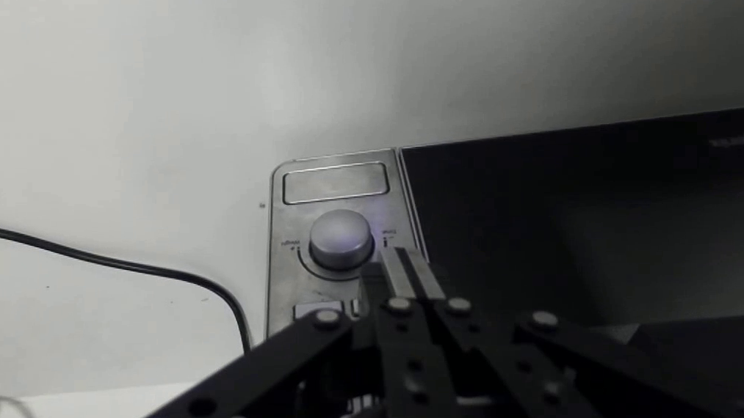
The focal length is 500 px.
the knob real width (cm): 3.2
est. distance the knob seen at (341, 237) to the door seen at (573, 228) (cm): 11.3
